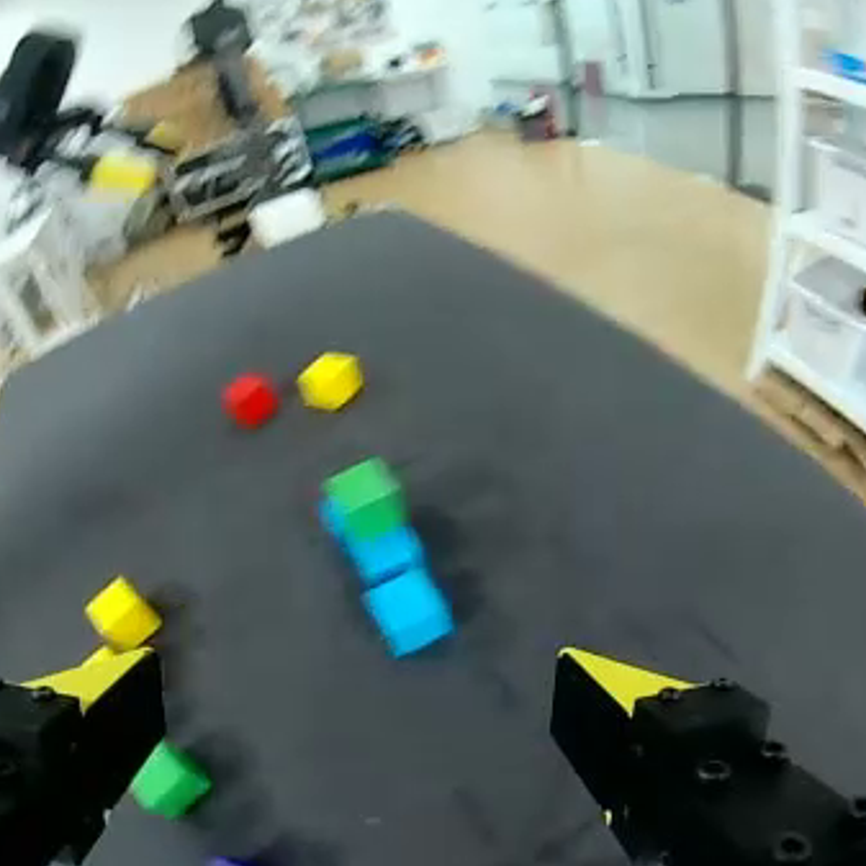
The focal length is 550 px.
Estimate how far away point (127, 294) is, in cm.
295.0
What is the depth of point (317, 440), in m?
0.43
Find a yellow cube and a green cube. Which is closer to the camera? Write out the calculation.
Yellow cube: at (327, 384), depth ≈ 44.4 cm
Green cube: at (168, 782), depth ≈ 22.6 cm
Comparison: 22.6 < 44.4
Closer: green cube
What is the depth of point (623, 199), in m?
2.55
